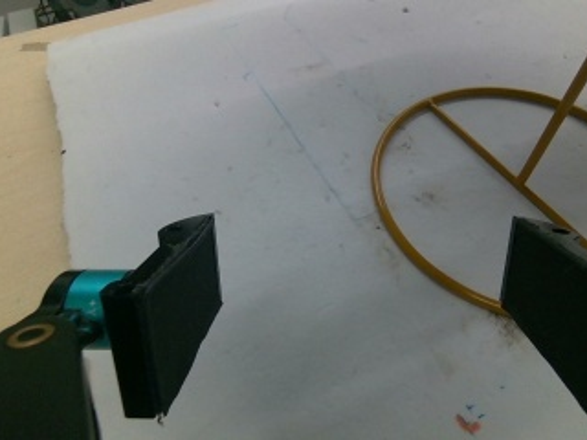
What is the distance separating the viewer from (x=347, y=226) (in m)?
0.21

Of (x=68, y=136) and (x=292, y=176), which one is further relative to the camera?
(x=68, y=136)

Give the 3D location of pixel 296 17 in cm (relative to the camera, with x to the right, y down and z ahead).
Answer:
(0.3, -17.3, 33.8)

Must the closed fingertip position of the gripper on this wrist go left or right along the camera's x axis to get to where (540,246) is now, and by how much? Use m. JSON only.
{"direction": "right", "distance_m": 0.037}

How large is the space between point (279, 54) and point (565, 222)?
0.752 feet

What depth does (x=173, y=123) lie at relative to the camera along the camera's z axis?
26.8cm

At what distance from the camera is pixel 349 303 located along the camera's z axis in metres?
0.18

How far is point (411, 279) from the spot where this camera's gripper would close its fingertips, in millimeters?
87

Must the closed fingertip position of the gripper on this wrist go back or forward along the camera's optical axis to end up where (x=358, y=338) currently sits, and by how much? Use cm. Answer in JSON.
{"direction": "forward", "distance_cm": 6.1}

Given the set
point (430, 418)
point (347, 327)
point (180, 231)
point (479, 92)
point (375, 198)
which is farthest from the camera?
point (479, 92)

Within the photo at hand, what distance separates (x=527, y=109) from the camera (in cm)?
24.9

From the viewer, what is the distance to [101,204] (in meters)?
0.23

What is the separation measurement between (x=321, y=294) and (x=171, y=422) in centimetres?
8.1

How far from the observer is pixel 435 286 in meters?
0.18

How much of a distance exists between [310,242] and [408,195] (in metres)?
0.06

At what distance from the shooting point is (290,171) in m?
0.23

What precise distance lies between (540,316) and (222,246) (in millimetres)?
152

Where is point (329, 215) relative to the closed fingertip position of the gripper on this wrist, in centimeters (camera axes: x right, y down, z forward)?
(0.1, -0.9, 10.2)

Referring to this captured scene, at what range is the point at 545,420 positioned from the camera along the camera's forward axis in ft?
0.48

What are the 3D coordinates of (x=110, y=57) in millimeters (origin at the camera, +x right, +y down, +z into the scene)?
(-142, -127, 320)

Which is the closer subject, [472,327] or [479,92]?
[472,327]

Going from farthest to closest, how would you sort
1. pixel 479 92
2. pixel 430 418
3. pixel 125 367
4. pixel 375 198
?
pixel 479 92 → pixel 375 198 → pixel 430 418 → pixel 125 367

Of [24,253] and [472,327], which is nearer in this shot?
[472,327]

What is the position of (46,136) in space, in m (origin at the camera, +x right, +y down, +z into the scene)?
(-0.171, -0.058, 0.286)

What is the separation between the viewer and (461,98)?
26.0 centimetres

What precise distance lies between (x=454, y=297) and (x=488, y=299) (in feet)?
0.05

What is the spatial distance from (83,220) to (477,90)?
25.7 cm
